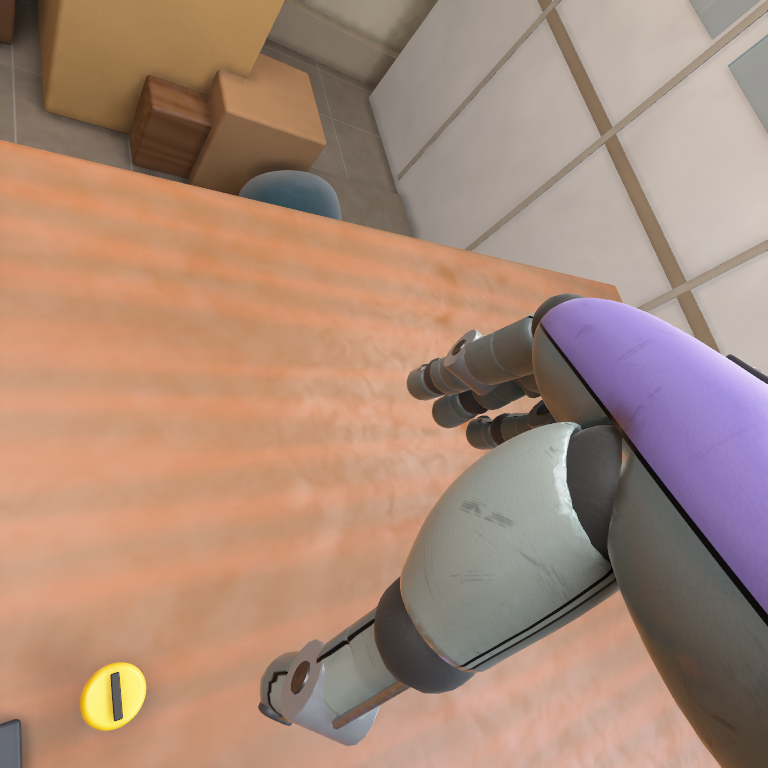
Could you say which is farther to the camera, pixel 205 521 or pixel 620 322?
pixel 205 521

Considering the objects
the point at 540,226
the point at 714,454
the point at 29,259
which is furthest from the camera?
the point at 540,226

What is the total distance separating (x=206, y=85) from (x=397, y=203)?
1.00 metres

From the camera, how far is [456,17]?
215.5 cm

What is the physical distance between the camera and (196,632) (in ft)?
1.29

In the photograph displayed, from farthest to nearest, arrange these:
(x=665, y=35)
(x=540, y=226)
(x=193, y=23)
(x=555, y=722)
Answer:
(x=540, y=226) → (x=665, y=35) → (x=193, y=23) → (x=555, y=722)

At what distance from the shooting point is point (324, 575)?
471 millimetres

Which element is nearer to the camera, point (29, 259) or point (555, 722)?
point (29, 259)

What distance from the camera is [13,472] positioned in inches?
14.35

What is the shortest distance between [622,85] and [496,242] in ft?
2.05

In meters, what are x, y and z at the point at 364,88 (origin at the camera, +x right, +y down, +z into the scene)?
(-0.100, -1.515, 2.653)

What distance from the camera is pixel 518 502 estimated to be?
80 mm

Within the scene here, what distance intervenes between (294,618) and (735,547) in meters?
0.44

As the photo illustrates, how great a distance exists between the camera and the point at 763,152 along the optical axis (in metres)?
1.33

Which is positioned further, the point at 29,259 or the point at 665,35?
the point at 665,35

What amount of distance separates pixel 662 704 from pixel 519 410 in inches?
16.67

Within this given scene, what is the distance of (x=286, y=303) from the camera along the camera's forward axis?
56.9 centimetres

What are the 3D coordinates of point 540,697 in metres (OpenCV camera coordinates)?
(0.170, 0.341, 0.564)

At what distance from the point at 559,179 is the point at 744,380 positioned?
192.4 centimetres

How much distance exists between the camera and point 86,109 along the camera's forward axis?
1564 mm

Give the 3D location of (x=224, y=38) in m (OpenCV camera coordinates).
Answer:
(-0.451, -0.978, 1.465)

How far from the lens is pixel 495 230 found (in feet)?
6.54

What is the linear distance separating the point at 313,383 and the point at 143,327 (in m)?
0.17
